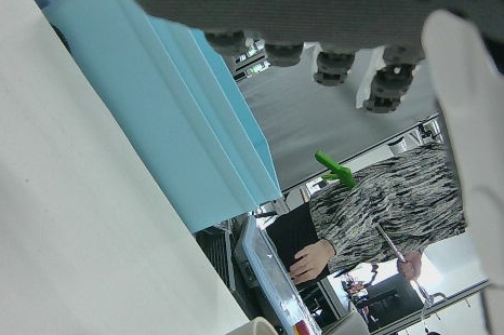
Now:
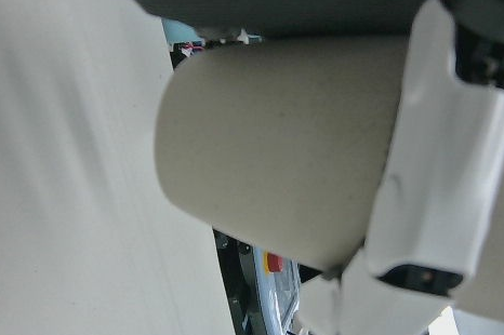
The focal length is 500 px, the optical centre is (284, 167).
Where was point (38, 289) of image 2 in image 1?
out of view
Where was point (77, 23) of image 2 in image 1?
[169, 287]
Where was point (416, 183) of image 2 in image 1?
moved
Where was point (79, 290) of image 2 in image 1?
out of view
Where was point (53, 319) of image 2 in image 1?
out of view
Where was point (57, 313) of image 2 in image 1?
out of view
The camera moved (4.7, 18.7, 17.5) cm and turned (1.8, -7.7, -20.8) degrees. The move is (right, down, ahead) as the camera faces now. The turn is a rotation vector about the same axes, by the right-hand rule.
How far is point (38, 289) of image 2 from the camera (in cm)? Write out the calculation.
Match in image 1: out of view, so can't triangulate
Estimated depth: about 25.8 cm
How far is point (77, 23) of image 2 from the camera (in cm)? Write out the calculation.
Match in image 1: (169, 287)
Lens distortion: small
Without the rotation = (169, 287) rotated by (-1.8, 7.7, 20.8) degrees = (199, 264)
Shift in y = 264 - 23 = 241 px
Pixels from centre = 264 - 167 = 97 px
Depth = (focal length * move down - pixels from centre * move ahead) / shift = (500 * 18.7 - 97 * 17.5) / 241 = (9350 - 1697.5) / 241 = 7652.5 / 241 = 31.8 cm
